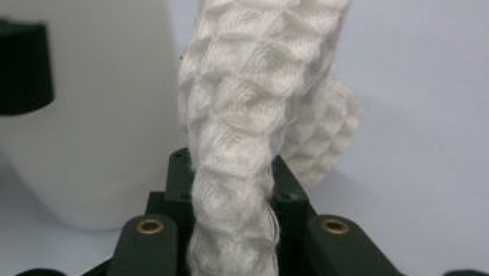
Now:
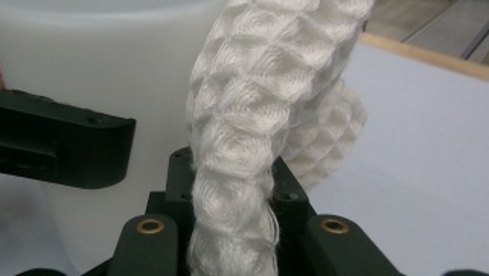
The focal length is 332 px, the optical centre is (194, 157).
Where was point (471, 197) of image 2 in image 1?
[485, 107]
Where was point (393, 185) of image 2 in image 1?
[391, 103]
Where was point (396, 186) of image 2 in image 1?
[395, 104]
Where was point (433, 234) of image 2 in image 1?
[439, 152]
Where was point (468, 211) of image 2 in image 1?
[481, 123]
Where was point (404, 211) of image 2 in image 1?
[404, 130]
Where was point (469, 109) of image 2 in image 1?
[485, 9]
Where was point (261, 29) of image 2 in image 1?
moved
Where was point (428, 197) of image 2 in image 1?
[433, 112]
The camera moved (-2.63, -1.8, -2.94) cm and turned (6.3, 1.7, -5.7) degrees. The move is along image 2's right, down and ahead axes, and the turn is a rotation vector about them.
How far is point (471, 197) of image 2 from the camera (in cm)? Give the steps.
Same point in image 1: (485, 107)
Lens distortion: small
Without the rotation = (485, 107) rotated by (-6.3, -1.7, 5.7) degrees = (468, 172)
Shift in y = 172 - 197 = -25 px
Pixels from centre = 172 - 157 = 15 px
Depth = (focal length * move down - pixels from centre * move ahead) / shift = (332 * (-1.8) - 15 * (-2.94)) / (-25) = (-597.6 - (-44.1)) / (-25) = -553.5 / (-25) = 22.1 cm
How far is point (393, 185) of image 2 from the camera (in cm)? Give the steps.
Same point in image 1: (391, 103)
Lens distortion: small
Without the rotation = (391, 103) rotated by (-6.3, -1.7, 5.7) degrees = (379, 159)
Shift in y = 159 - 185 = -26 px
Pixels from centre = 159 - 157 = 2 px
Depth = (focal length * move down - pixels from centre * move ahead) / shift = (332 * (-1.8) - 2 * (-2.94)) / (-26) = (-597.6 - (-5.88)) / (-26) = -591.72 / (-26) = 22.8 cm
